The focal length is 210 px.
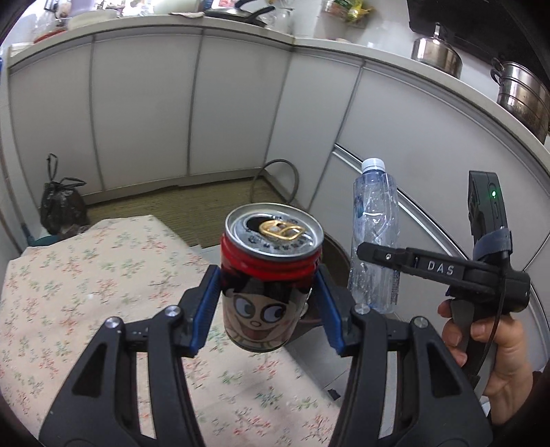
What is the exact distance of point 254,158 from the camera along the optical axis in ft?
3.460

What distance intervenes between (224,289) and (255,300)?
2.1cm

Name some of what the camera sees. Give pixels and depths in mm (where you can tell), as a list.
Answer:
- red drink can (270, 272): 92 mm
- tied black bag (62, 206)
- floral tablecloth (86, 292)

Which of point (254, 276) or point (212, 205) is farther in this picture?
point (212, 205)

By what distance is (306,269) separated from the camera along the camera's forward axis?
9.8 cm

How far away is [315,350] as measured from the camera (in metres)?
0.529

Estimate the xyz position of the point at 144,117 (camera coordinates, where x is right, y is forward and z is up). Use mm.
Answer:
(-455, 635, 369)

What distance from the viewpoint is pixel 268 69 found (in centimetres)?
74.6

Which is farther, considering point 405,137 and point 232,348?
point 405,137

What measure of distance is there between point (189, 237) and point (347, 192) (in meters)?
0.596

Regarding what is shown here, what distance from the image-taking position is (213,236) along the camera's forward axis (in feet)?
2.612

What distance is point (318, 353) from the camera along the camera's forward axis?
521 mm

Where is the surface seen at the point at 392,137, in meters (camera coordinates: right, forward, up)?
(0.362, 0.496, 0.226)

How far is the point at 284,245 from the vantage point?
0.318 feet

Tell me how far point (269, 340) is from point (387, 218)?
0.520 ft

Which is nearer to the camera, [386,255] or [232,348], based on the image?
[386,255]

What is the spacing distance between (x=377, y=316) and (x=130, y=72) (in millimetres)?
850

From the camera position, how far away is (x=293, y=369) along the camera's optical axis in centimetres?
27.3
